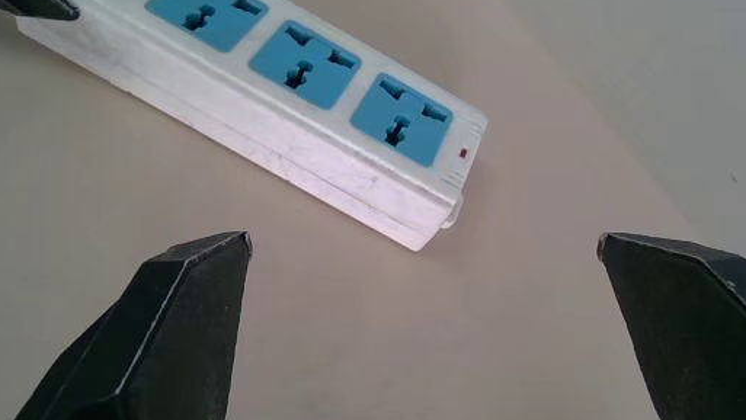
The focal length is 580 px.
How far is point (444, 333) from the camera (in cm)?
22.6
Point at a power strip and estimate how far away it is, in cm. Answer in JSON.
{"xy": [176, 28], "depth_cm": 20.7}
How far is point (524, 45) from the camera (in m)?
0.353
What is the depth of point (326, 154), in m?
0.212
